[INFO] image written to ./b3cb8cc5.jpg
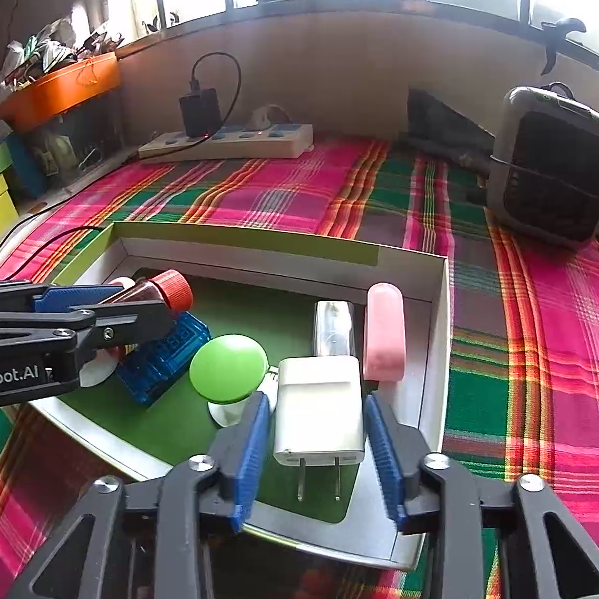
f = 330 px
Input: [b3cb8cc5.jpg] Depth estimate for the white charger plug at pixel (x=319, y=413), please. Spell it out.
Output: Four inches
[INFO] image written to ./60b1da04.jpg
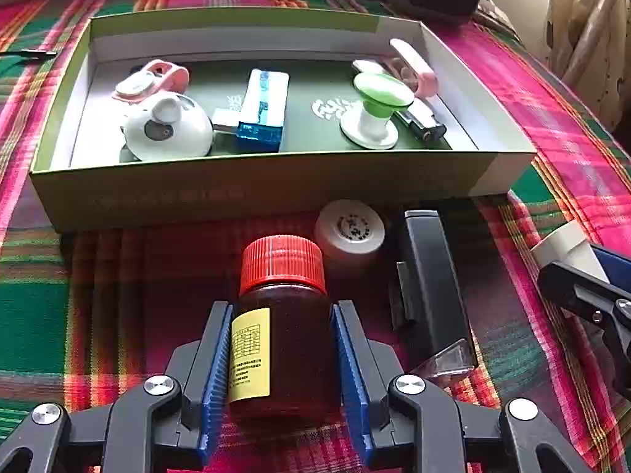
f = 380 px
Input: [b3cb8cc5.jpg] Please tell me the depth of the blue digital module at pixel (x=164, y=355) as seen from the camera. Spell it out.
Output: Six inches
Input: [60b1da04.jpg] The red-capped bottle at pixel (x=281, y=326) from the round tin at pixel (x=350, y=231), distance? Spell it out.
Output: Two inches
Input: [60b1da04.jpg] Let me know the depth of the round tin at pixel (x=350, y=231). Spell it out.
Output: Six inches
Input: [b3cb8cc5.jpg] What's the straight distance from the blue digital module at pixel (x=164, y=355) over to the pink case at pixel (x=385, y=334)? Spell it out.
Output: Four inches
